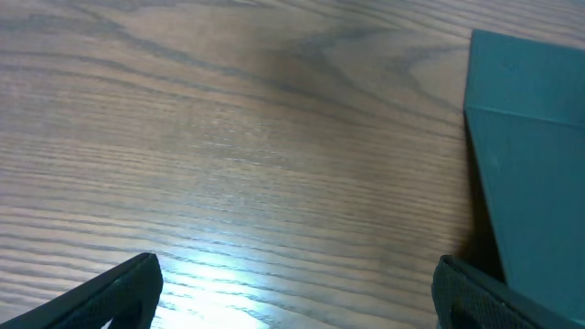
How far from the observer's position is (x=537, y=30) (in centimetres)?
29.5

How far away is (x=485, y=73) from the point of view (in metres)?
0.287

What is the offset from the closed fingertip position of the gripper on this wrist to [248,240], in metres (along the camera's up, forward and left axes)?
(-0.033, 0.167, 0.040)

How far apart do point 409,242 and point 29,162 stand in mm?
341

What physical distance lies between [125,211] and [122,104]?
93 millimetres

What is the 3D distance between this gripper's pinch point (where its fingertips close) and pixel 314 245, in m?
0.177

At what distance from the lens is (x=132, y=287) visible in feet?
0.263

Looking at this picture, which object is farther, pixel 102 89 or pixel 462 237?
pixel 462 237

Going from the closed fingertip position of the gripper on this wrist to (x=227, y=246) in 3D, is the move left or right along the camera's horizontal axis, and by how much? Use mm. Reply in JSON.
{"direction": "left", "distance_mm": 58}

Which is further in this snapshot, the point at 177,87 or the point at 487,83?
the point at 487,83

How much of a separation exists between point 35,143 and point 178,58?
5.55 inches

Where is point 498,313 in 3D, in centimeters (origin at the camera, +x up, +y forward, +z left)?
(-3.3, 6.6, -4.6)

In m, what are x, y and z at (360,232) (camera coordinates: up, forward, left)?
(-0.062, 0.272, -0.060)

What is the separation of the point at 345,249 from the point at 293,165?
0.295ft

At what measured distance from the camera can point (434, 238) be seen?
27.8 cm

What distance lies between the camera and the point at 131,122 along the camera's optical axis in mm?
257

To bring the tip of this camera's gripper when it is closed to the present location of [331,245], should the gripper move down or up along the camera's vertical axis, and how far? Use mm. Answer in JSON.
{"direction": "down", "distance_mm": 39}

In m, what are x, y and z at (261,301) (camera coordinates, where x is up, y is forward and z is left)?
(-0.120, 0.261, 0.029)

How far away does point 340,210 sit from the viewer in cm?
27.1

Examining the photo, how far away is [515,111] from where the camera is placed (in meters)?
0.287

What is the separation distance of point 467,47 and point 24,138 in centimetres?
41.1

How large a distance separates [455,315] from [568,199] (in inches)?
9.70

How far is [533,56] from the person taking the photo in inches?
11.52

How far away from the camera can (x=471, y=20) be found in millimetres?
289
